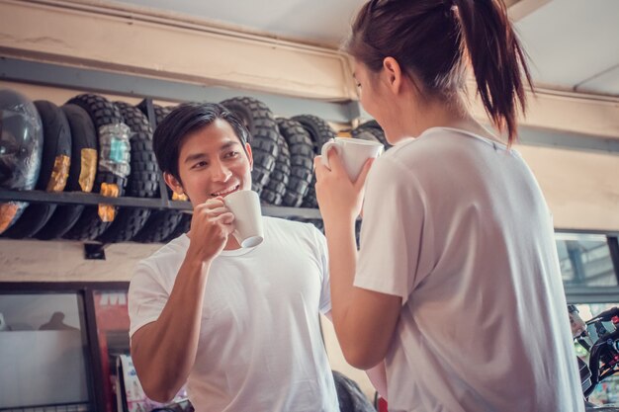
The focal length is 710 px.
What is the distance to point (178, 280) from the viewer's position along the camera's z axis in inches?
62.7

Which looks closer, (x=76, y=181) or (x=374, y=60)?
(x=374, y=60)

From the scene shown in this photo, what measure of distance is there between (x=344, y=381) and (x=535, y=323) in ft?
6.81

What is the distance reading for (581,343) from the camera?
215cm

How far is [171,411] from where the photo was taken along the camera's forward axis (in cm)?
296

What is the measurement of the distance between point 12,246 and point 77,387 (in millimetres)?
682

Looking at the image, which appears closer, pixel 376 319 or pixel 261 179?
pixel 376 319

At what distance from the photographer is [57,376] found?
3076mm

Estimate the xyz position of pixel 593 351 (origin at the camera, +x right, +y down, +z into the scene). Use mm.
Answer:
(858, 439, 2145)

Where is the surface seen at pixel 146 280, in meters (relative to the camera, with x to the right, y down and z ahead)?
(-0.40, 0.18, 1.73)

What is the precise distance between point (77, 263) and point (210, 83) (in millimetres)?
1313

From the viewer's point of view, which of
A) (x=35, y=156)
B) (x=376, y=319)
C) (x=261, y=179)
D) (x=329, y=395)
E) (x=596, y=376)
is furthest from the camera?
(x=261, y=179)

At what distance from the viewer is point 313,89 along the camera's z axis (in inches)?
174

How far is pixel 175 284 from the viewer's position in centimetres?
160

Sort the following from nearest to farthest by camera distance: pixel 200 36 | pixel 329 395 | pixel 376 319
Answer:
1. pixel 376 319
2. pixel 329 395
3. pixel 200 36

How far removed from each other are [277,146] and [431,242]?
87.6 inches

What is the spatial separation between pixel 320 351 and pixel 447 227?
0.74 metres

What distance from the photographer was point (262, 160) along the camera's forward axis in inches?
127

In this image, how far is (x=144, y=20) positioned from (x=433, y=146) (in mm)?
3074

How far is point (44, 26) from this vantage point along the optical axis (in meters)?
3.48

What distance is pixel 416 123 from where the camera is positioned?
4.03 feet

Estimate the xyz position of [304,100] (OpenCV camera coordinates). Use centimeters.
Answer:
(-3, -65, 434)

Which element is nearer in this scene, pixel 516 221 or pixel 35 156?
pixel 516 221
